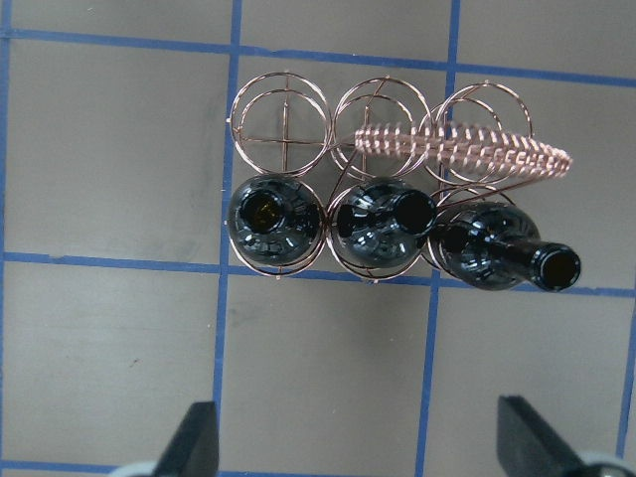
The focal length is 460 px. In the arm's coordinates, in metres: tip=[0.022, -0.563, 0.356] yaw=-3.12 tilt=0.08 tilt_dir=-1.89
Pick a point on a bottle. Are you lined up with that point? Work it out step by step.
Bottle: at (487, 242)
Spot straight below the gripper: (324, 284)
Gap right in the picture ≈ 0.117 m
Gap up in the picture ≈ 0.050 m
Picture right, in the arm's axes = (cos(yaw), sin(yaw)) = (cos(-3.12), sin(-3.12)) = (-1.000, -0.022)
Picture up, in the arm's axes = (-sin(yaw), cos(yaw)) = (0.022, -1.000)
Move = gap right · picture right + gap up · picture up = 0.117 · (-1.000, -0.022) + 0.050 · (0.022, -1.000) = (-0.116, -0.053) m
Target = tip + move = (0.022, -0.563) + (-0.116, -0.053) = (-0.094, -0.616) m
Distance to move = √((-0.116)² + (-0.053)²) = 0.128 m
Lined up (within 0.02 m)? 0.128 ≥ 0.02, so no
